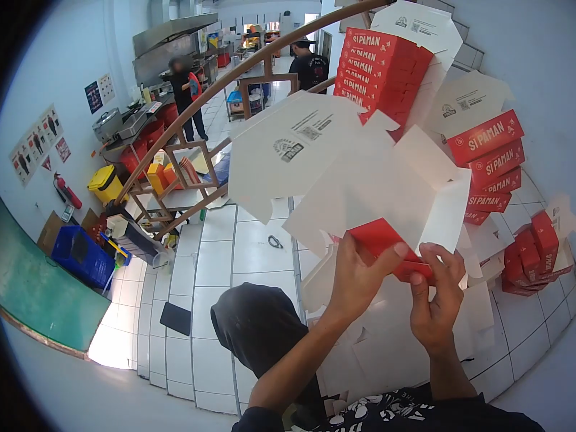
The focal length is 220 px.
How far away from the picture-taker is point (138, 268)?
199.3 centimetres

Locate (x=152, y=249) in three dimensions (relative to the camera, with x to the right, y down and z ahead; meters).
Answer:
(-1.134, 0.273, 1.569)

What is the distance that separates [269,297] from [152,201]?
1.62 meters

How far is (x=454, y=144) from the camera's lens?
32.3 cm

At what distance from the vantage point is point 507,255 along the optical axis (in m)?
0.41

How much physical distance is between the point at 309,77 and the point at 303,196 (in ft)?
6.26

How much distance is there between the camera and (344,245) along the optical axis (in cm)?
23.2

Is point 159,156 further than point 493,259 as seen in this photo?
Yes

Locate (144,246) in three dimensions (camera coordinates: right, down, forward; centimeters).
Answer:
(-120.8, 24.7, 154.7)

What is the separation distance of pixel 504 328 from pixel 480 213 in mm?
414

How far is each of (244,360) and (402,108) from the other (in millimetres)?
586

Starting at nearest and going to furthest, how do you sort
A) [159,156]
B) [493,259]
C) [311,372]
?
[311,372]
[493,259]
[159,156]

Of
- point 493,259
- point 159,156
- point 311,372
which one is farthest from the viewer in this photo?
point 159,156

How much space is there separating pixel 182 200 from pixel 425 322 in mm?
1581

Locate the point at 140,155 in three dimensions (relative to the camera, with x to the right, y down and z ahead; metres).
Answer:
(-1.973, -0.769, 2.352)

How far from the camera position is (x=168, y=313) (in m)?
1.19

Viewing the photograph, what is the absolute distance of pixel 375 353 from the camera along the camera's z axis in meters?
0.33

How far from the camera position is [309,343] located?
23.6 centimetres

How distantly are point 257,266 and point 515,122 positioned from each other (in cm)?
106.7

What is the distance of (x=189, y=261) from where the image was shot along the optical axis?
137.7 cm

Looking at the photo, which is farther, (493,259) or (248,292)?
(493,259)

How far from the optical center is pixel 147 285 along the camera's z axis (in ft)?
5.46
